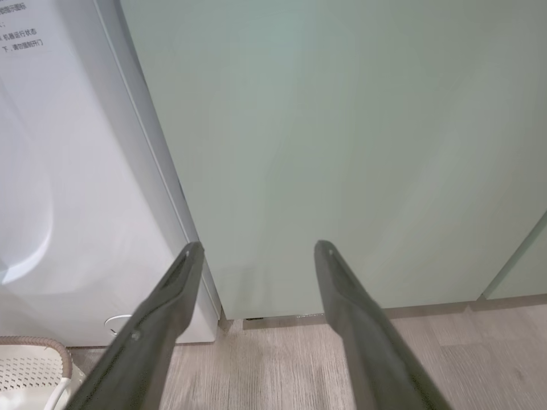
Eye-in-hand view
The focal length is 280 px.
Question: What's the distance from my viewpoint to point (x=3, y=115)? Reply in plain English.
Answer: From where the picture was taken, point (x=3, y=115) is about 23.2 centimetres away.

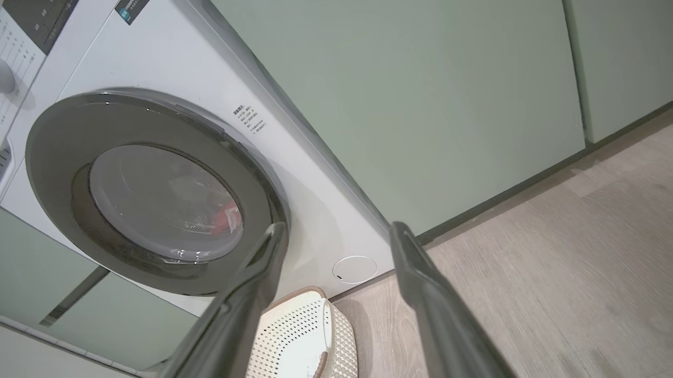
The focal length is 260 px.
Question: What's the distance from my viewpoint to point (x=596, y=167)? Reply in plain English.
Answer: From where the picture was taken, point (x=596, y=167) is about 57.3 centimetres away.

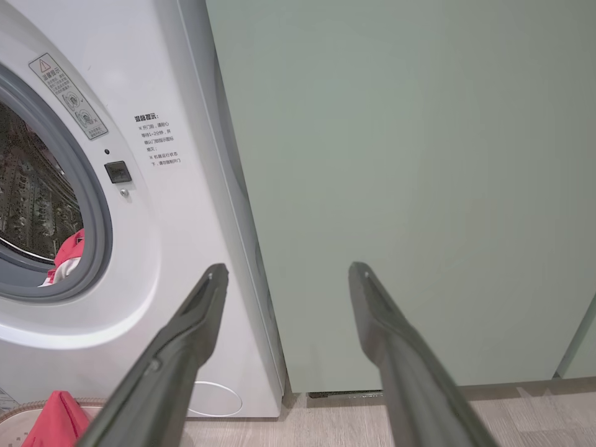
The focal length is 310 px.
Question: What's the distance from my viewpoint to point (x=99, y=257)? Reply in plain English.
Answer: From where the picture was taken, point (x=99, y=257) is about 39.3 centimetres away.

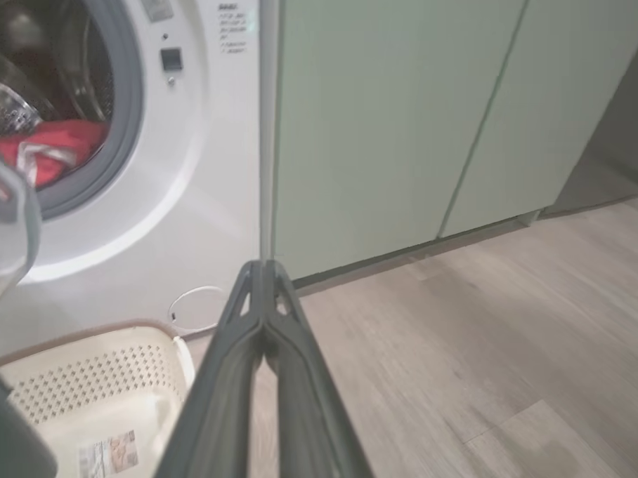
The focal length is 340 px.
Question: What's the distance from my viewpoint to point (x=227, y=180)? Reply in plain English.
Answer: From where the picture was taken, point (x=227, y=180) is about 48.0 centimetres away.

